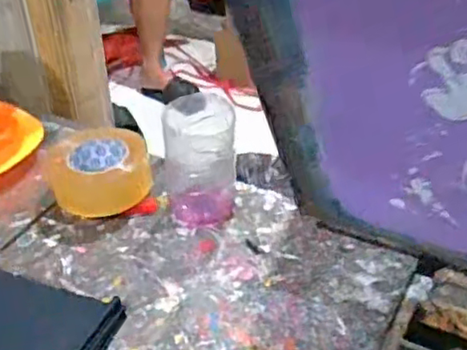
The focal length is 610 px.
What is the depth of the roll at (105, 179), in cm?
81.2
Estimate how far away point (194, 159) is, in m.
0.701
